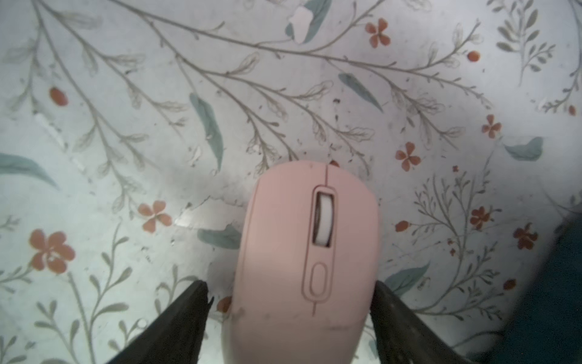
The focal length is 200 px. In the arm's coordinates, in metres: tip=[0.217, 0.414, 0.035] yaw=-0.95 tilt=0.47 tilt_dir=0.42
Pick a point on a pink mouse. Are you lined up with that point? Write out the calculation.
Pink mouse: at (308, 266)
Going straight down, the gripper lands at: (289, 295)
Offset right in the picture ~ 0.003 m
Offset up in the picture ~ 0.022 m
Picture right, in the arm's axes = (cos(yaw), sin(yaw)) = (cos(-0.95), sin(-0.95)) = (0.582, -0.813)
Picture up, in the arm's axes = (-sin(yaw), cos(yaw)) = (0.813, 0.582)
Move = offset right * picture right + offset up * picture up = 0.003 * (0.582, -0.813) + 0.022 * (0.813, 0.582) = (0.020, 0.010) m
Goal = tip + move = (0.217, 0.414) + (0.020, 0.010) = (0.237, 0.424) m
Length of the move = sqrt(0.020**2 + 0.010**2) = 0.022 m
Lined up (within 0.02 m)? 0.022 >= 0.02, so no
